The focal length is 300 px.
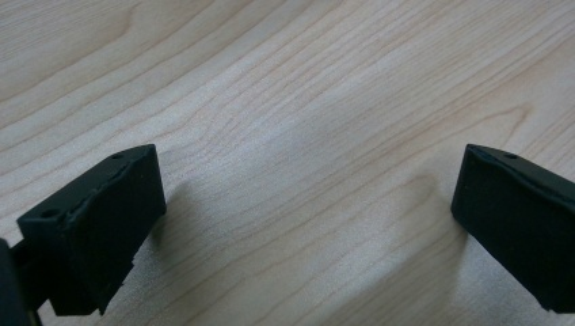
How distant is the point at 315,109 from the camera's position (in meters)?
0.111

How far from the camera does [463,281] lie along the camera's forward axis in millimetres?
89

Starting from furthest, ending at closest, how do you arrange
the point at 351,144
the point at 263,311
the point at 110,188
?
1. the point at 351,144
2. the point at 263,311
3. the point at 110,188

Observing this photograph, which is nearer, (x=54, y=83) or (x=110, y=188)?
(x=110, y=188)

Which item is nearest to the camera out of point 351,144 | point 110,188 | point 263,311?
point 110,188

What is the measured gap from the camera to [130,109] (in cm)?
11.0

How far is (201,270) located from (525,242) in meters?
0.085

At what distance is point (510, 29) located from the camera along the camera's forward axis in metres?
0.129

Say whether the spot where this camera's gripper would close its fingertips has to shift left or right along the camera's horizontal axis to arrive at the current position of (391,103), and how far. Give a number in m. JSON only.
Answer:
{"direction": "right", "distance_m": 0.030}

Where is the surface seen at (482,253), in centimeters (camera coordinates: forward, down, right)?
(9.3, 2.9, 6.2)

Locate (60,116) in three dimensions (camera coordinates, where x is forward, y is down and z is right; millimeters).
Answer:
(109, -18, -85)

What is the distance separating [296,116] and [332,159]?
0.071ft

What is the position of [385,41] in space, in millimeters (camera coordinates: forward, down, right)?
(124, -52, 42)

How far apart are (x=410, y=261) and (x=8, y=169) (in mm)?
138

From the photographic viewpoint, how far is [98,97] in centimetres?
11.2

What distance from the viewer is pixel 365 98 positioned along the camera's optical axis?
0.113 metres

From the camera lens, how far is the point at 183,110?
110 millimetres

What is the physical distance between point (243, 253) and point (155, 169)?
3.6cm

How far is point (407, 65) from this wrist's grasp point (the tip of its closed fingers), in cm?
6.2

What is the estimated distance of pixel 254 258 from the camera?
9.1 centimetres

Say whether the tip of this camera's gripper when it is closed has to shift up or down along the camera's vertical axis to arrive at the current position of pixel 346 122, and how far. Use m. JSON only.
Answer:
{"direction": "up", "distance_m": 0.022}

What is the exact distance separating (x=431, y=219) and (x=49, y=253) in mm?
101

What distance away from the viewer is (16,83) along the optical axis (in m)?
0.113

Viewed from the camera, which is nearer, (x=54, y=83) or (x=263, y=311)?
(x=263, y=311)

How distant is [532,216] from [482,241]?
17 mm

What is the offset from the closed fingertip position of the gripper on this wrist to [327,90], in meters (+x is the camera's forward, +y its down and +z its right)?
(0.001, -0.036, 0.006)
